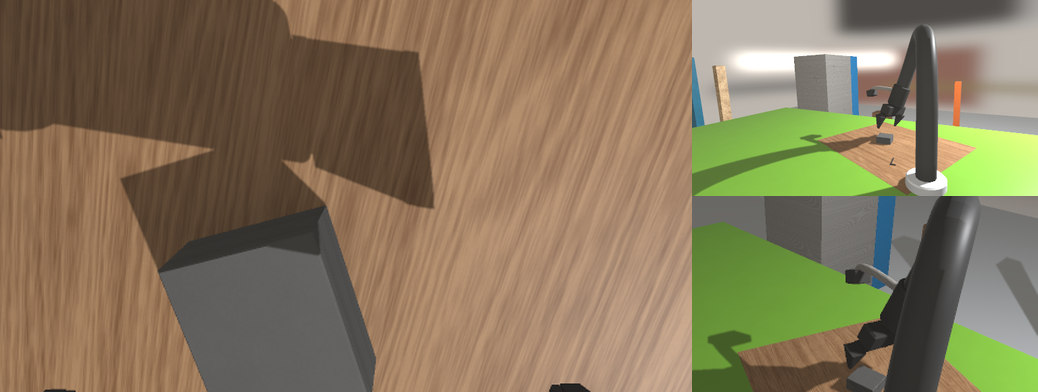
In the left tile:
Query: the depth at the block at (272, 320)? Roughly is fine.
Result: 150 mm
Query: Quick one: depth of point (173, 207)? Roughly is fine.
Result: 170 mm
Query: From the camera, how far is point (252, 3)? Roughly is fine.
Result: 151 mm
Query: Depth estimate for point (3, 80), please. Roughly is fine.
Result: 165 mm
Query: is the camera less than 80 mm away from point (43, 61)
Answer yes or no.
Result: no
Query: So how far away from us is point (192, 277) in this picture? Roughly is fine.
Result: 149 mm
